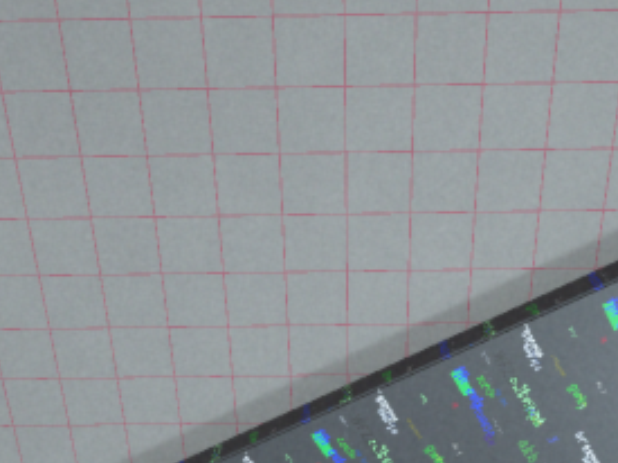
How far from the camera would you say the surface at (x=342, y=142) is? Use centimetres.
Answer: approx. 24.0 cm
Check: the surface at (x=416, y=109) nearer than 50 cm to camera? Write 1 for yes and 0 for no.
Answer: 1
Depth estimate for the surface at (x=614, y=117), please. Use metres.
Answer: approx. 0.234 m
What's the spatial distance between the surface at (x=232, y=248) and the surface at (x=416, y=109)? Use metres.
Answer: approx. 0.075 m
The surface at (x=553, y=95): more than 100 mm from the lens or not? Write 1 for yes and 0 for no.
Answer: 1
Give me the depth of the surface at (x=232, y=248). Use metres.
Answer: approx. 0.256 m
